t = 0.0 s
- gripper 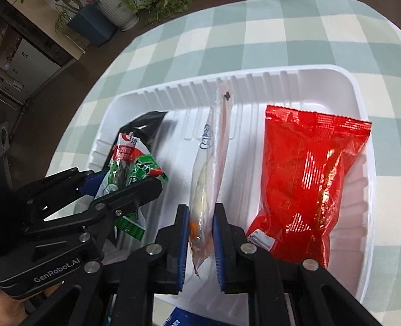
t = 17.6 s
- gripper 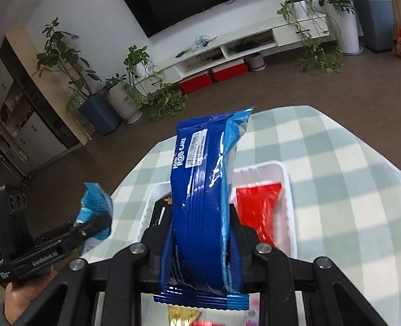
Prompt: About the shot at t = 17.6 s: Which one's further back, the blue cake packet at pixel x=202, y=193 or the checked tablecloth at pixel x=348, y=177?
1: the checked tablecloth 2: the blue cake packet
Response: 1

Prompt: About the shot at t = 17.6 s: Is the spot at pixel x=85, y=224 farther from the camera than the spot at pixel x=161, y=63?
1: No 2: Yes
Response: 1

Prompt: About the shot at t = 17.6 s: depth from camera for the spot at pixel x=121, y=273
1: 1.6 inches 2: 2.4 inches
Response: 2

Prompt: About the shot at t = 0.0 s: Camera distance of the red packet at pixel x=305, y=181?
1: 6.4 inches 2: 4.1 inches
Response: 2

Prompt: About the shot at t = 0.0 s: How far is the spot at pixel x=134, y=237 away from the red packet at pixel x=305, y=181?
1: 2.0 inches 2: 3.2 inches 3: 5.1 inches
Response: 3

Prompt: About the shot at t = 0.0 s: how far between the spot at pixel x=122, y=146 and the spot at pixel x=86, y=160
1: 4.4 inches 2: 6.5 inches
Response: 2

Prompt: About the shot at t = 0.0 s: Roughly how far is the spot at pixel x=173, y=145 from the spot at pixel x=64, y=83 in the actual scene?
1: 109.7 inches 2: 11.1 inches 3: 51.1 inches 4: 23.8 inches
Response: 1

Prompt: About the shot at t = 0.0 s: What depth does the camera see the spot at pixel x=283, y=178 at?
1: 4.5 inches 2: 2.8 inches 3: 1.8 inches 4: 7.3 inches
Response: 1

